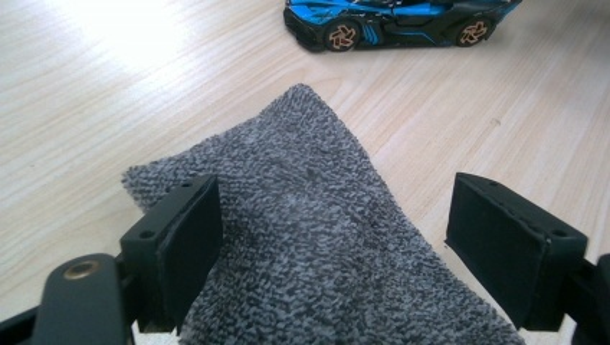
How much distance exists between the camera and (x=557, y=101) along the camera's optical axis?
0.633 feet

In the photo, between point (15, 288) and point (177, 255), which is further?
point (15, 288)

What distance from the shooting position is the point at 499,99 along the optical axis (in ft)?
0.62

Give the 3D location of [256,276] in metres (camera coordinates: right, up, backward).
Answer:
(-0.014, -0.029, -0.088)

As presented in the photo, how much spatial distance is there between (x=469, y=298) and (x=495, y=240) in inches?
1.29

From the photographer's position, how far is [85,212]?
0.14 meters

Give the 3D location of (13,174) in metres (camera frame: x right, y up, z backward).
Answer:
(-0.136, -0.001, -0.145)

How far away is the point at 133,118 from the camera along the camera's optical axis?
6.51 inches

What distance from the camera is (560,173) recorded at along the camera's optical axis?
0.17 m

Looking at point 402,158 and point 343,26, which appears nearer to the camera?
point 402,158

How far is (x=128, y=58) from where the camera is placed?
7.40 inches

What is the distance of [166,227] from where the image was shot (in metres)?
0.07

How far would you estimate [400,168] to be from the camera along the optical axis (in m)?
0.16

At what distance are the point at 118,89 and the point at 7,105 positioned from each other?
5.4cm

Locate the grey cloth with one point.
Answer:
[317, 237]

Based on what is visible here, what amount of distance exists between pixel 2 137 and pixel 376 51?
21.4 cm

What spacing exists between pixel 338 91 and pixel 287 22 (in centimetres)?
6.5

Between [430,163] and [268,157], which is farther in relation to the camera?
[430,163]
